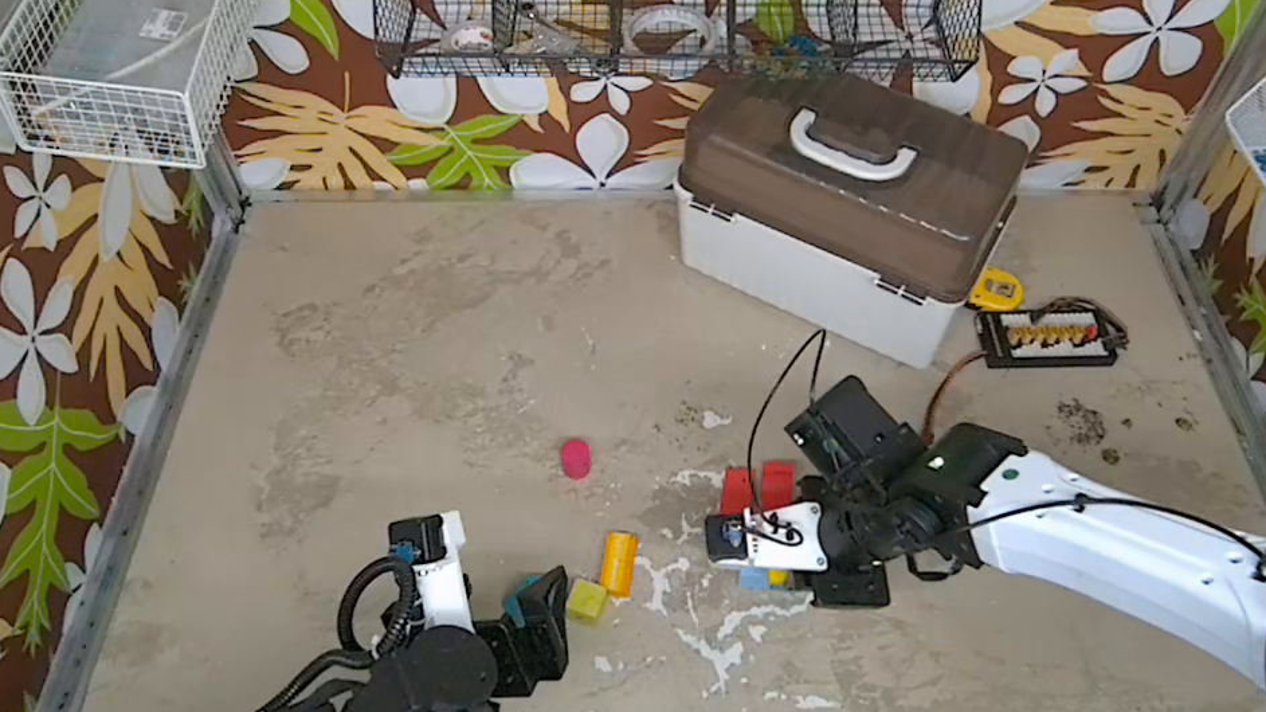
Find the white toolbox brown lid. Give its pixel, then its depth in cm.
(849, 200), 95.9 cm
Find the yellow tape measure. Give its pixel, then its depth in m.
(995, 290), 1.112 m
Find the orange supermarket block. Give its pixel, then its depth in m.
(622, 551), 0.926 m
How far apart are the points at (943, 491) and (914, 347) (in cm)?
46.5
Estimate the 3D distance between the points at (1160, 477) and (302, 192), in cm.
104.7
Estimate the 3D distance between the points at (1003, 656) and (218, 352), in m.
0.87
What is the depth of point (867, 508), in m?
0.70
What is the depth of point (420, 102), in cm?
116.3
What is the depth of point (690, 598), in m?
0.91
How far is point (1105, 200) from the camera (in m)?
1.26
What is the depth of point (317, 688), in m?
0.62
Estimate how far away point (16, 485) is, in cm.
84.9
